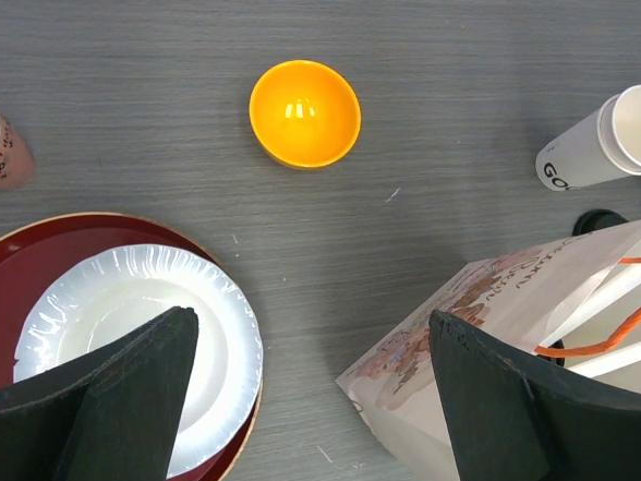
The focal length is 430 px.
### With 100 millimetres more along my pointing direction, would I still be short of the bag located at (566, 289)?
no

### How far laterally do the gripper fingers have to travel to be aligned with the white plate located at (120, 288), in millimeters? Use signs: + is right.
-181

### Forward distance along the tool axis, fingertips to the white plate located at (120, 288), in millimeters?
155

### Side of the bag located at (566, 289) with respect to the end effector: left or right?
right

